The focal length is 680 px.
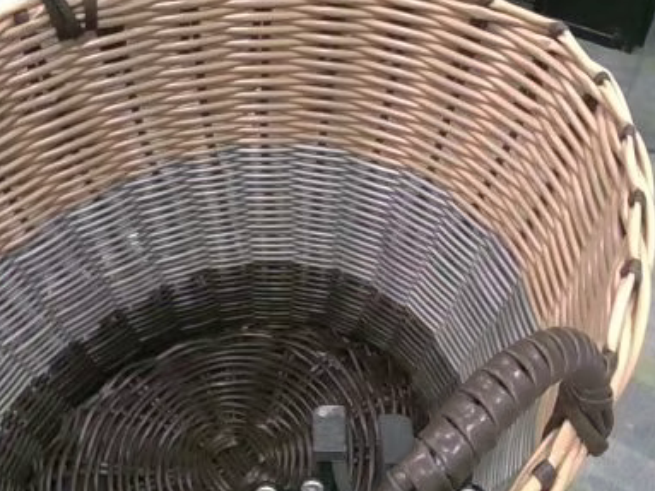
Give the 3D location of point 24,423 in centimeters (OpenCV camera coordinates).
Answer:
(-20.0, 11.7, 43.9)

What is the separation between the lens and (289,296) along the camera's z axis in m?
0.497

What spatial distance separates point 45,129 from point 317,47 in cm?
15.8

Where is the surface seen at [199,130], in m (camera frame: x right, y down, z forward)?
(-0.078, -0.070, 0.410)

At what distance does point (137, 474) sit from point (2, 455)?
87 millimetres

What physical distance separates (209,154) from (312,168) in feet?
0.214

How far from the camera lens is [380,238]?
0.451m

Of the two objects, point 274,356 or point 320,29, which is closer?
point 320,29

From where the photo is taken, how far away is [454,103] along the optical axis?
0.382m

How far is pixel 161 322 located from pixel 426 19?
0.277 metres

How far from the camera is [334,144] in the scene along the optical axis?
42.0 centimetres

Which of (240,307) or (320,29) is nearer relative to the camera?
(320,29)

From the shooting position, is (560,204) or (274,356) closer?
(560,204)

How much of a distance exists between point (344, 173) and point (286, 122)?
50 mm

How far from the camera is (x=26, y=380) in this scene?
43.7 centimetres

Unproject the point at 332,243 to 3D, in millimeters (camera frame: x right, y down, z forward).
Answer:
(3, -1, 466)

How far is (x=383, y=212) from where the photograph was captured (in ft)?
1.439

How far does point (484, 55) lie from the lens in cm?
36.0

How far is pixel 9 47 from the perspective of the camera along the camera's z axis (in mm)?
334

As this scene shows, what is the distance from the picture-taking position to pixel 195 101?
39.6 cm

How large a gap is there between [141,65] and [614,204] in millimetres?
254
